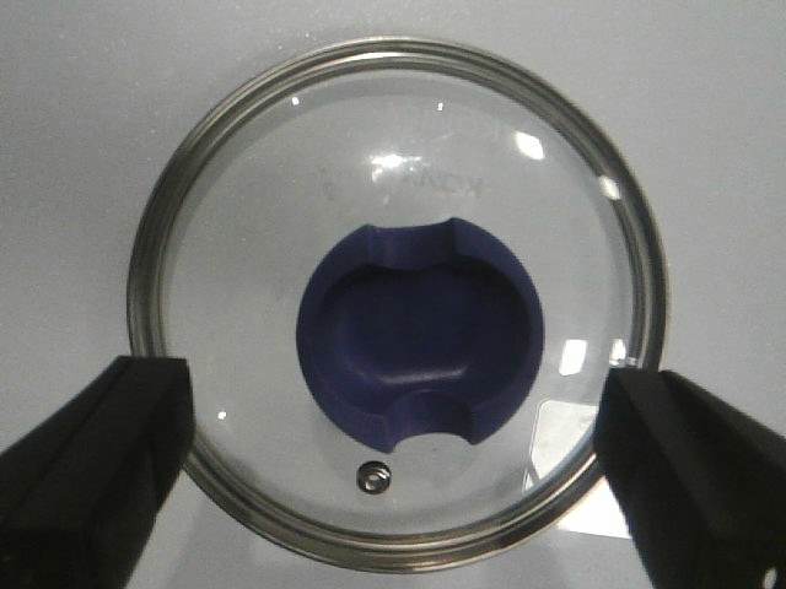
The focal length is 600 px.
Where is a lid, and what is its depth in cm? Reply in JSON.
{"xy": [397, 260], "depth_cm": 15.1}
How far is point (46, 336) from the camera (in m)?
0.199
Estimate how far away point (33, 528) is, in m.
0.066
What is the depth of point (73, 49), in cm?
19.6
